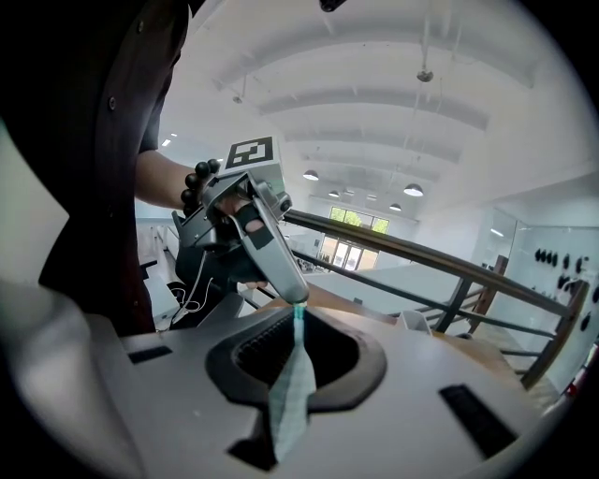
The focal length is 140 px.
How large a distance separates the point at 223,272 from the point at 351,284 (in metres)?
2.047

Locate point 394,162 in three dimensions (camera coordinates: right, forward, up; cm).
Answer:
(309.3, 375.3, 239.8)

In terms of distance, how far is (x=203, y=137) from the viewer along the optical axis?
287.2 centimetres

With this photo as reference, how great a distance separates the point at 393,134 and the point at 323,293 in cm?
430.5

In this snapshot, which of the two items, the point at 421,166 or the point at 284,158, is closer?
the point at 421,166

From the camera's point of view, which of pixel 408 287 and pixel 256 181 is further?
pixel 408 287

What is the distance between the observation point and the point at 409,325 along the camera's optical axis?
335mm

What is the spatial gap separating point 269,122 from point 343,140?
2.439 meters

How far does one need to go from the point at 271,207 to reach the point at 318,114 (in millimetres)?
4369

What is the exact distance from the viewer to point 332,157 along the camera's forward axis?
16.066ft

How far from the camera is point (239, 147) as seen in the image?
13.9 cm

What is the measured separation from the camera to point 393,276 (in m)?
1.840

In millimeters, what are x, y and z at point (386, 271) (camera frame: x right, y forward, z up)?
(1308, 1892, -541)

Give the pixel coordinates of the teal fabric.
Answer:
(292,394)

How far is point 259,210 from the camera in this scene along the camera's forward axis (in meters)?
0.123

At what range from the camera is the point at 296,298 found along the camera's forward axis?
112mm

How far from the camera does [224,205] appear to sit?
4.93 inches

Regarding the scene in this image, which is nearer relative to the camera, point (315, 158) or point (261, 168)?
point (261, 168)
